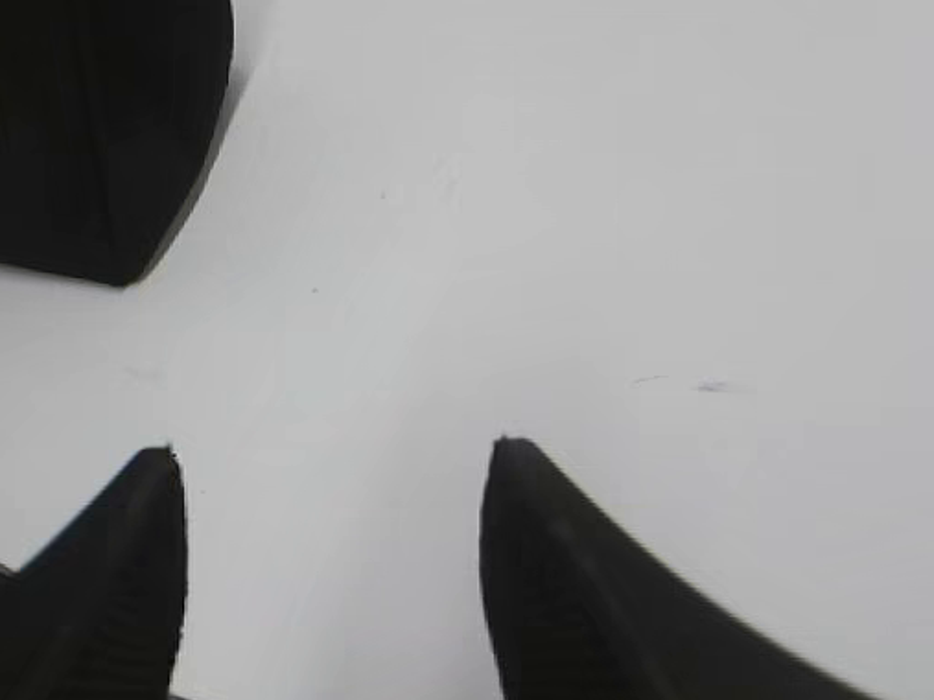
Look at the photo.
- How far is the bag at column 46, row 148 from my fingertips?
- about 10.4in
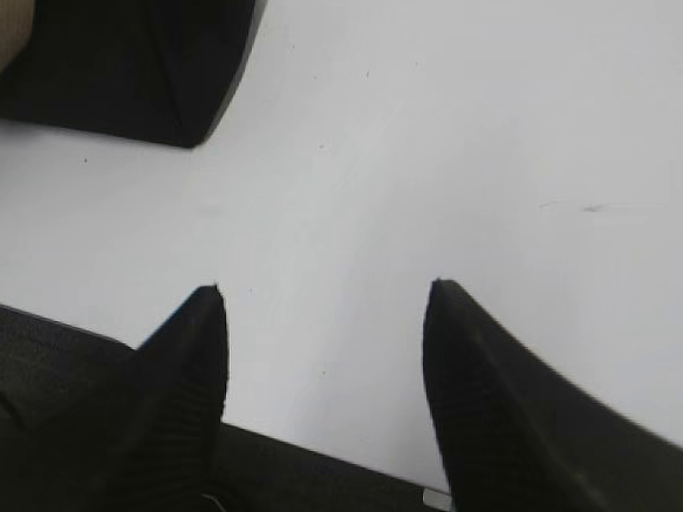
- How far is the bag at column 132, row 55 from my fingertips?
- about 9.6in
